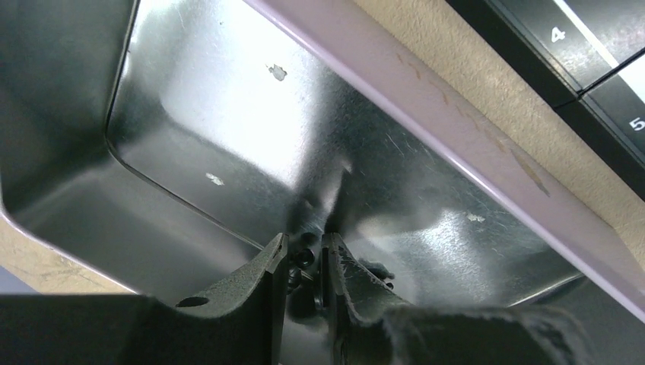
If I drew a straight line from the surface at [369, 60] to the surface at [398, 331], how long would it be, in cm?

4.9

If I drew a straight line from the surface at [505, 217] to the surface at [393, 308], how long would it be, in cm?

10.8

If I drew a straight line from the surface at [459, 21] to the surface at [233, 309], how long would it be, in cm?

9.0

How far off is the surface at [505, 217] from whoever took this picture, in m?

0.122

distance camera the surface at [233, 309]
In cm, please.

6.2

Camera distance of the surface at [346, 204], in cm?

13.6

